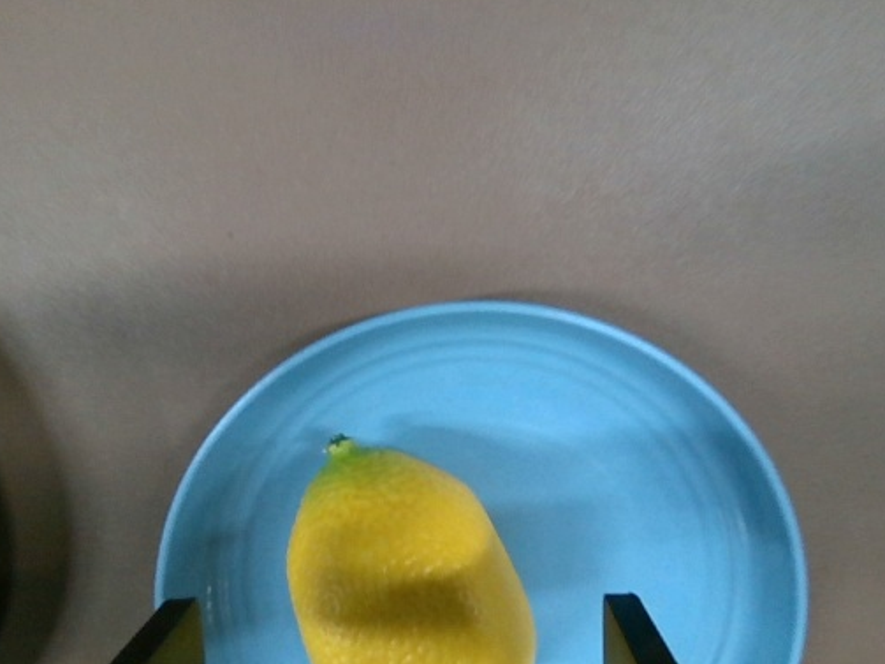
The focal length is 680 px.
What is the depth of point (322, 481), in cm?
19.0
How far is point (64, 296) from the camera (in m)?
0.215
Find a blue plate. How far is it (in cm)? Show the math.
Pixel: (618, 478)
Edge pixels: (164, 538), (799, 538)
Size in pixels = 799 - 164 = 635 px
Real size: about 18.7 cm
Depth = focal length * real size / size in pixels = 680 * 18.7 / 635 = 20.0 cm
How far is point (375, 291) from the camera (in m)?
0.213
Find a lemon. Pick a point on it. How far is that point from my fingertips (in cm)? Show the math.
Where the fingertips would meet: pixel (404, 604), depth: about 16.4 cm
Lemon: pixel (416, 622), depth: about 16.6 cm
Forward = object depth - fingertip depth = 16.6 - 16.4 = 0.2 cm
Right of the fingertips: about 0.3 cm
Down from the fingertips: about 0.5 cm
Straight-line distance = sqrt(forward^2 + right^2 + down^2) = sqrt(0.2^2 + 0.3^2 + 0.5^2) = 0.6 cm
